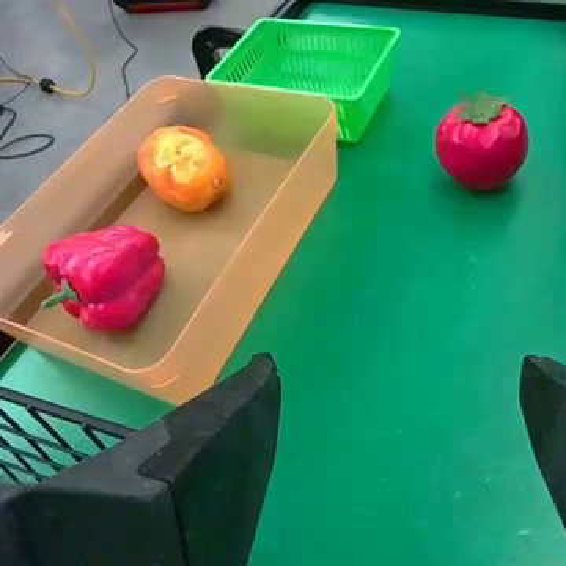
Question: Give me the range from the camera to the red pepper. (Unit: m)
Answer: ~0.331 m

Question: Exceeds 0.04 m in width: the orange fruit? Write 1 for yes and 0 for no.
Answer: 1

Question: Could you figure out which of the tan tray and the orange fruit is farther away?
Answer: the orange fruit

